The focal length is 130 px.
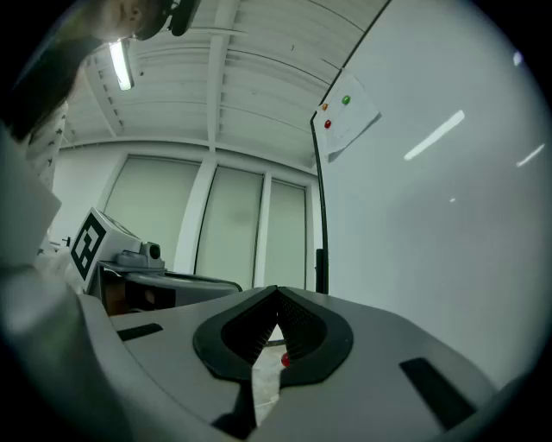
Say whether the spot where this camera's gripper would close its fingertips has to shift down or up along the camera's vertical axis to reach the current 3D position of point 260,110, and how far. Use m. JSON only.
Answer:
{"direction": "up", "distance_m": 1.271}

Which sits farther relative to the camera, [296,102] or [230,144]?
[230,144]

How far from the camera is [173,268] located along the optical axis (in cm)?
112.7

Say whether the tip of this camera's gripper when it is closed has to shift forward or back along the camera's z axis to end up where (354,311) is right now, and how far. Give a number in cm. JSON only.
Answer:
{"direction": "back", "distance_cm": 5.4}

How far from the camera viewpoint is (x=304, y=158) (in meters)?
1.85

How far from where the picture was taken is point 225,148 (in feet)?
5.12

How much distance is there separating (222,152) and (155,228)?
132.8 cm

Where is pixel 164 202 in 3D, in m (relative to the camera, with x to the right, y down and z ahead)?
(-1.455, -0.224, 1.370)

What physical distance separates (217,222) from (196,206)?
320mm

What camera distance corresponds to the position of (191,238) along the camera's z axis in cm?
126.2

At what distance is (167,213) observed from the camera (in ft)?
4.45

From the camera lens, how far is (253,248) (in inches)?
62.64

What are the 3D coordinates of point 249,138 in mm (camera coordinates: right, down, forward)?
(-365, -1088, 1563)

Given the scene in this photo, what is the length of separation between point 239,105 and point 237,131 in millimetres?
355

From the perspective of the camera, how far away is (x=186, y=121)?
47.51 inches

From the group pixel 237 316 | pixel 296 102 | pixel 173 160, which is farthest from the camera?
pixel 173 160

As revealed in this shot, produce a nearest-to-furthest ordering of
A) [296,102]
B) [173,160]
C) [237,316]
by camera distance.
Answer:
[237,316]
[296,102]
[173,160]

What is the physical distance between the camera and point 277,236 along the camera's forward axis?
173.9 cm

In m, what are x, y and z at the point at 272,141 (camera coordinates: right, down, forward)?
(-0.053, -1.062, 1.604)

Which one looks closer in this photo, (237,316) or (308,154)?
(237,316)

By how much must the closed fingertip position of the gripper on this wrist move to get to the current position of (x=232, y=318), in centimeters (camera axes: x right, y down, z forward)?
(-1.4, -0.6, -5.5)

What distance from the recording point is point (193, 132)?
1.38 meters

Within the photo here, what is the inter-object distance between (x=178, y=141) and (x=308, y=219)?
7.163 feet

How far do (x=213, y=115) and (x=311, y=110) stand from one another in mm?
1108

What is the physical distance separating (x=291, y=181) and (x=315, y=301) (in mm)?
2024

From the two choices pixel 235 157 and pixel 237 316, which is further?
pixel 235 157

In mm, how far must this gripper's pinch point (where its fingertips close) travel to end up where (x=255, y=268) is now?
1517
